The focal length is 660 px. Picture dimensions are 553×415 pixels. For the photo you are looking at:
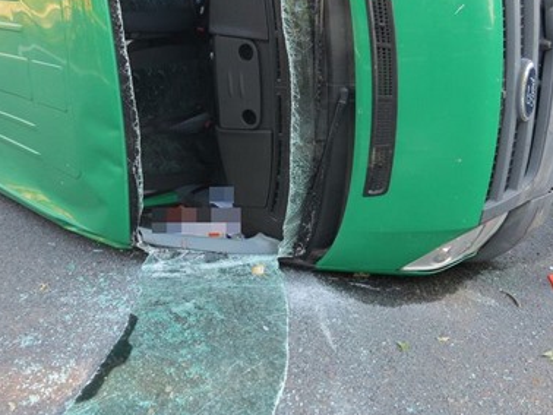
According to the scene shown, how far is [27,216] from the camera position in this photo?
3.95 meters

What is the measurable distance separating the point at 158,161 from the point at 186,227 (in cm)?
62

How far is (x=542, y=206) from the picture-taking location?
304 centimetres

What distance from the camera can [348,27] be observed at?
8.08 ft

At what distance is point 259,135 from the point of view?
3.06 meters

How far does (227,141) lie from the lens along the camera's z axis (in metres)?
3.26

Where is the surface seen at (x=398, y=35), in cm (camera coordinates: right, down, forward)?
(45, -64, 242)

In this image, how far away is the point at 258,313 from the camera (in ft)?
9.25

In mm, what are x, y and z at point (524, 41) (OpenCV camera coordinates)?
(987, -662, 2622)

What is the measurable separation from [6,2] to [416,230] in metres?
2.36

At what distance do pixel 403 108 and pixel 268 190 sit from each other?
88 cm

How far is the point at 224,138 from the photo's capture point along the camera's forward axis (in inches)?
129

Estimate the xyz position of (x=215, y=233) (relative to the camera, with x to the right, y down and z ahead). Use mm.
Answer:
(-308, 129, 3350)

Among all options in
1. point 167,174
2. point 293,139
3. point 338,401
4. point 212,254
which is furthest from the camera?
point 167,174

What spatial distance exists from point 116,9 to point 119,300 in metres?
1.27

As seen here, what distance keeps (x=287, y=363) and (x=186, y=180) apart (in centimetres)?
171

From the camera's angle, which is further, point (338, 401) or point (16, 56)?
point (16, 56)

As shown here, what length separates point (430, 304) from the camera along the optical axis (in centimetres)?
296

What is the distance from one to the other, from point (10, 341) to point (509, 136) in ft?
7.08

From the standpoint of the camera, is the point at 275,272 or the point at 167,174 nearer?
the point at 275,272

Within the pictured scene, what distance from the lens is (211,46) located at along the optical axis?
3255mm

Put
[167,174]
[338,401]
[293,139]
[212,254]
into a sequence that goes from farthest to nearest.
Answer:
[167,174]
[212,254]
[293,139]
[338,401]

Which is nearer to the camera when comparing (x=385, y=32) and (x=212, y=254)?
(x=385, y=32)
